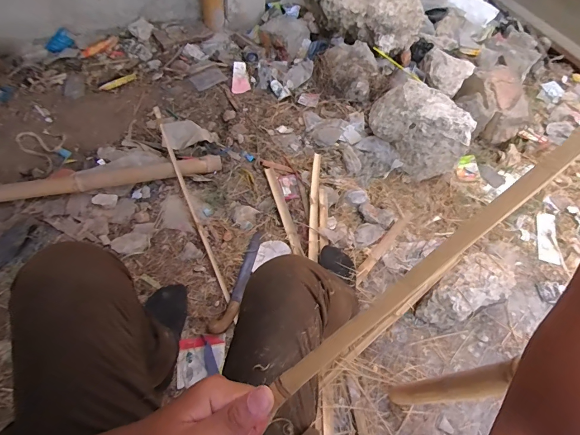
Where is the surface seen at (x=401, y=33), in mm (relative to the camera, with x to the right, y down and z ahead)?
(417, -692, 1288)

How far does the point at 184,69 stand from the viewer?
130.5 centimetres

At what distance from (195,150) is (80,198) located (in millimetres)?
362

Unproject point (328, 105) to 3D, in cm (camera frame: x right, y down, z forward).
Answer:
(14.6, -42.6, 129.9)

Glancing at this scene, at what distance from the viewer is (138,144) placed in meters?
1.121

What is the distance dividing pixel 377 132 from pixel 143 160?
780mm

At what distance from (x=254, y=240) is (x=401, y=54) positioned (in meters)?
0.966

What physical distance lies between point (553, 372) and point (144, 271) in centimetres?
88.7

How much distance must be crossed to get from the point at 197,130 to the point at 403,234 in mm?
752

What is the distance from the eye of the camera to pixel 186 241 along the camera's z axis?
3.186 ft

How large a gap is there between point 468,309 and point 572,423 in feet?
2.351

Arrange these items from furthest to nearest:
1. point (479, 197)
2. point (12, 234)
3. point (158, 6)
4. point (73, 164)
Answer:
point (158, 6), point (479, 197), point (73, 164), point (12, 234)

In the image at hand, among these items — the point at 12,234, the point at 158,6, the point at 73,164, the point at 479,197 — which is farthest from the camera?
the point at 158,6

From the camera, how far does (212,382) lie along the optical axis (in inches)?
10.67

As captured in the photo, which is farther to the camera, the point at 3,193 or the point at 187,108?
the point at 187,108

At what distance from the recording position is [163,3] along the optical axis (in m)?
1.367

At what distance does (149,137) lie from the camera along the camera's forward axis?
3.760 feet

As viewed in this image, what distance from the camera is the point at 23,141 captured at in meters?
1.027

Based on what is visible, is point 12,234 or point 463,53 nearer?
point 12,234

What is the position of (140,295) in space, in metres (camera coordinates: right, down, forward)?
(-0.384, 0.201, 0.885)

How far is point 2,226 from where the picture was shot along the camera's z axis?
0.890 metres

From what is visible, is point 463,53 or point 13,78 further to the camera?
point 463,53

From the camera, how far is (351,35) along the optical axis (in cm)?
135.7
